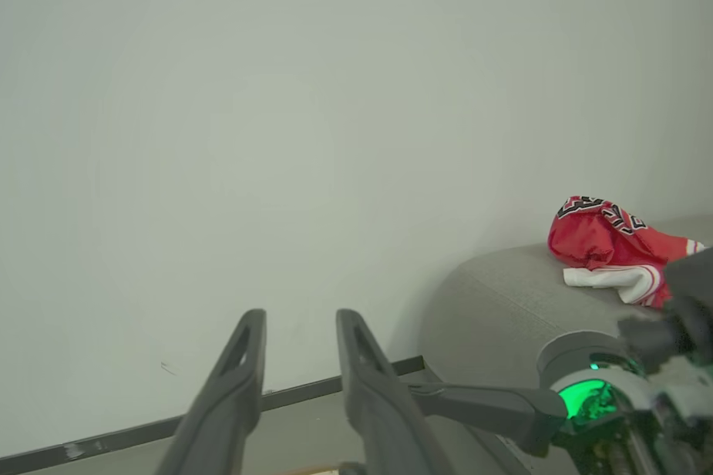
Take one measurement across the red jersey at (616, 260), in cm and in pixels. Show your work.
Actual size ≈ 11.5 cm
Edges: (604, 288), (636, 217)
Size in pixels = √((636 - 604)² + (288 - 217)²) = 78 px
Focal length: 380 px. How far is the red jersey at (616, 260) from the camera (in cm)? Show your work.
Distance = focal length × actual size / size in pixels = 380 × 11.5 / 78 = 56.0 cm
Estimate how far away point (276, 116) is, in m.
0.536
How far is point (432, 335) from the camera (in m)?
0.752
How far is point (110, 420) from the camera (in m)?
0.692
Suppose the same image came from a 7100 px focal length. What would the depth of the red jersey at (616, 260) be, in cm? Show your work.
Distance = focal length × actual size / size in pixels = 7100 × 11.5 / 78 = 1046.8 cm
